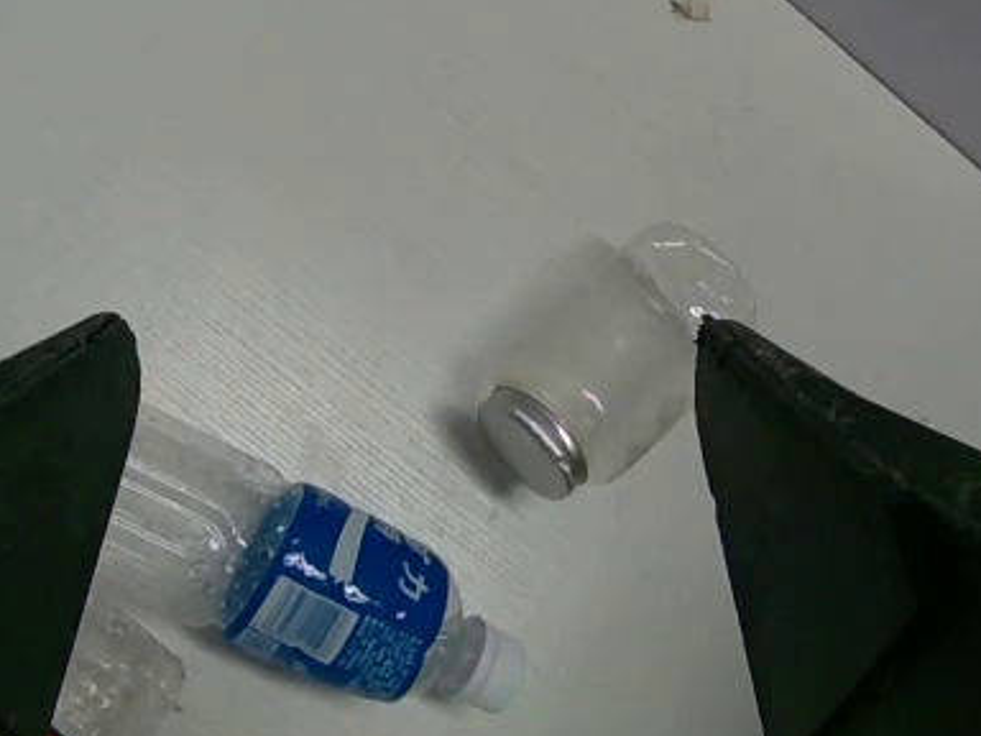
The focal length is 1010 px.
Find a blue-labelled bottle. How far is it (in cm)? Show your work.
Pixel: (328, 614)
Edge pixels: (281, 664), (348, 504)
Apparent span = √((348 - 281)² + (664 - 504)²) = 173 px
True span ≈ 6.0 cm
Distance from the camera = focal length × true span / apparent span = 1010 × 6.0 / 173 = 35.0 cm
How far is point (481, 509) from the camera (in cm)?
44.9
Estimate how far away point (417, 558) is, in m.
0.382
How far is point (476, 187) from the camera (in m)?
0.493
